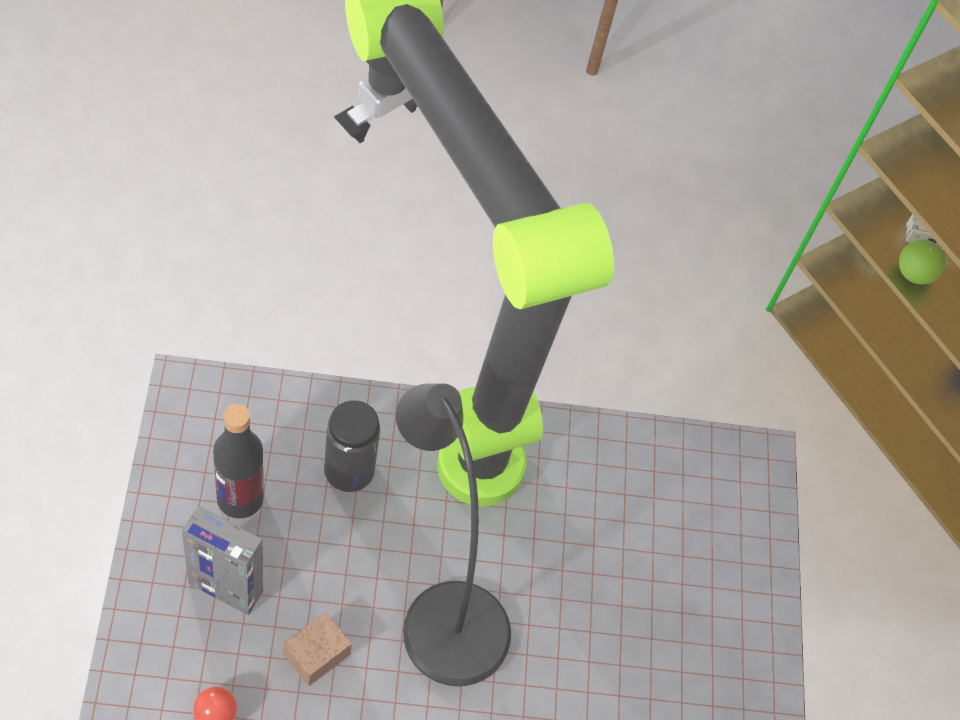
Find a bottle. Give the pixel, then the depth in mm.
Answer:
(238, 465), 1836 mm

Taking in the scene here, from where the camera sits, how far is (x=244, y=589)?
5.997 feet

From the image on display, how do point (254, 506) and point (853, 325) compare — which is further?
point (853, 325)

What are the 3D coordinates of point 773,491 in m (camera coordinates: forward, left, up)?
(2.074, -0.399, -0.179)

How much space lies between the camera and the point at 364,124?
1985 mm

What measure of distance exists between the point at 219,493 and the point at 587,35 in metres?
1.995

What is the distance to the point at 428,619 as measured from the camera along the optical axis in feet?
6.255

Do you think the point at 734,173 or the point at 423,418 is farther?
the point at 734,173

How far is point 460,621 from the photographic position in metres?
1.867

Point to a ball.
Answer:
[215, 704]

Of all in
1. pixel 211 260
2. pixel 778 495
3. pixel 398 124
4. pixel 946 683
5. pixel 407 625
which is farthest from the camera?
pixel 398 124

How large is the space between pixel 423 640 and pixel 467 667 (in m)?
0.064

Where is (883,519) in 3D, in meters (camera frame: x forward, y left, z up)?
(3.046, -0.805, -0.318)

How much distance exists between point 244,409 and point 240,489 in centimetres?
14.6

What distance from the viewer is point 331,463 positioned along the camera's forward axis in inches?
76.51

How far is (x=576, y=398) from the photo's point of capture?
3.100 meters

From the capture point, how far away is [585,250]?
1.518 meters

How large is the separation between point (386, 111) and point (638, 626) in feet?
2.425

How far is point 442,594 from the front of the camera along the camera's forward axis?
1925 mm
